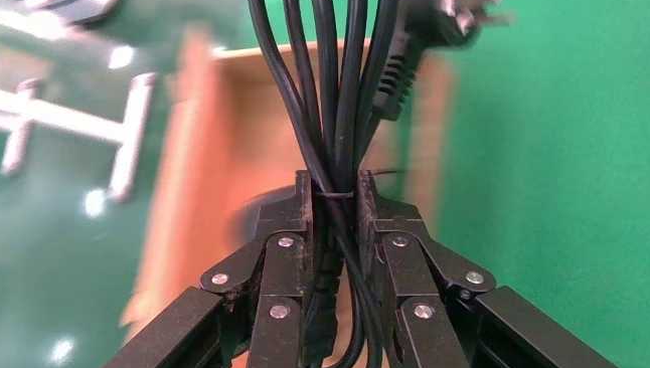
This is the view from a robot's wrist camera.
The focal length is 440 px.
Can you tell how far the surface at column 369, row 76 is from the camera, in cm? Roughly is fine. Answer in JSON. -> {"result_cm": 15}
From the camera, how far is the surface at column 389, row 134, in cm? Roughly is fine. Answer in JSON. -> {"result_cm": 32}
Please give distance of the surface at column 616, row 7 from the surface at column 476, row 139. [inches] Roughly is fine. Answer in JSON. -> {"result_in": 4}
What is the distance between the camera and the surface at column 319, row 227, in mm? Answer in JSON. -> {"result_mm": 159}
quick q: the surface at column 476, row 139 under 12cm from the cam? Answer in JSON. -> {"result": false}
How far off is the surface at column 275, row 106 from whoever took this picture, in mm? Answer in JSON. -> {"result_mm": 380}
